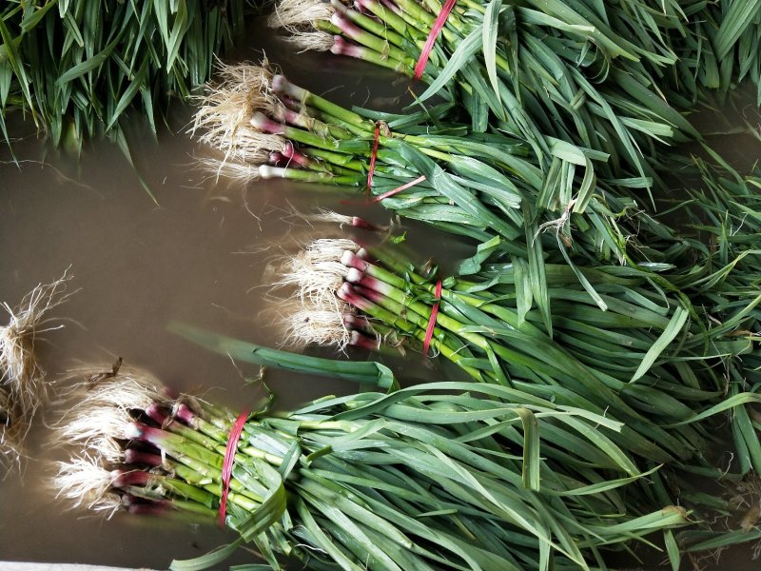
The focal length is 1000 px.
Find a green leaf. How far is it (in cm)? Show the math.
Position in the image: (662, 342)
Endpoints: (632, 382), (686, 309)
Apparent span = √((686 − 632)² + (382 − 309)²) = 91 px
True span ≈ 6.9 cm
Depth = focal length × true span / apparent span = 1000 × 6.9 / 91 = 75.8 cm
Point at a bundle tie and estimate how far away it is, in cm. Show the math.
Position in the image: (230, 462)
Endpoints: (220, 526), (243, 410)
Apparent span = √((243 − 220)² + (526 − 410)²) = 118 px
True span ≈ 9.4 cm
Depth = focal length × true span / apparent span = 1000 × 9.4 / 118 = 79.7 cm
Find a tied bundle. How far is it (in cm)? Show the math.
Position in the image: (434, 171)
Endpoints: (202, 107), (689, 251)
Apparent span = √((689 − 202)² + (251 − 107)²) = 508 px
True span ≈ 43.3 cm
Depth = focal length × true span / apparent span = 1000 × 43.3 / 508 = 85.2 cm
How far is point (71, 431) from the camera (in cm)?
82.9
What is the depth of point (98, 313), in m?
0.868
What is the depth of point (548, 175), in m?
0.805
